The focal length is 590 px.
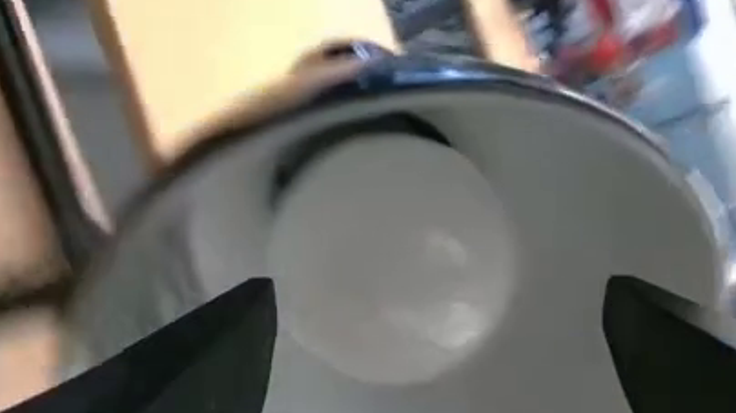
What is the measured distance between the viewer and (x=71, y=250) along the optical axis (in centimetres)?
42.8

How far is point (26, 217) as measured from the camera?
40.8 centimetres

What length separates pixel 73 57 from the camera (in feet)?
1.63

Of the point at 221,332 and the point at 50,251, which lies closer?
the point at 221,332

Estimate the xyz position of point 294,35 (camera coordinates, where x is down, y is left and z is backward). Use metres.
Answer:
(-0.248, 0.106, -0.855)

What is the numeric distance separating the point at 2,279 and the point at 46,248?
0.04 metres

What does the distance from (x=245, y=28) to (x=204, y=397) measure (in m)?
0.73

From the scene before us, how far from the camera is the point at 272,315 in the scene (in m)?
0.10

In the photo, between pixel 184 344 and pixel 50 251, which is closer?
pixel 184 344

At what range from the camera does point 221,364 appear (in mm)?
81

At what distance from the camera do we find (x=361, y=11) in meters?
1.12

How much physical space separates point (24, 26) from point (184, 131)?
0.18 metres

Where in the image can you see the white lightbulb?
(388, 261)

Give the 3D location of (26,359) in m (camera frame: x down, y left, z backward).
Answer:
(0.097, 0.217, -0.381)

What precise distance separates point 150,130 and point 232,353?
51.5cm

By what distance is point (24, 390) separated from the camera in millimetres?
374

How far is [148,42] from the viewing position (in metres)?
0.59
